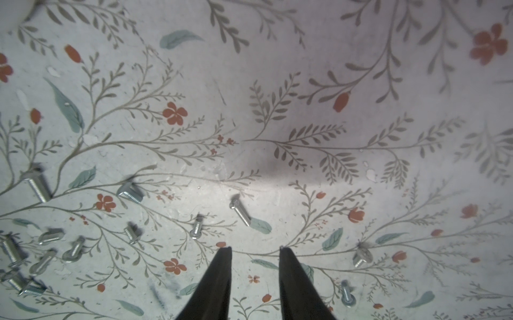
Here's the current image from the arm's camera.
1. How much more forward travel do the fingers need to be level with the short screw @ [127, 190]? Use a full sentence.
Ignoring sideways offset, the short screw @ [127, 190] is ahead of the fingertips along the approach axis by 0.038 m.
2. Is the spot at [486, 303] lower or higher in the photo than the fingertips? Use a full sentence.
In the photo, the spot at [486, 303] appears lower than the fingertips.
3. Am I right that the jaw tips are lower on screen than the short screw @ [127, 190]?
Yes.
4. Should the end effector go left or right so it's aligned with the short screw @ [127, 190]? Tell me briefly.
Measured against the claw, the short screw @ [127, 190] lies left.
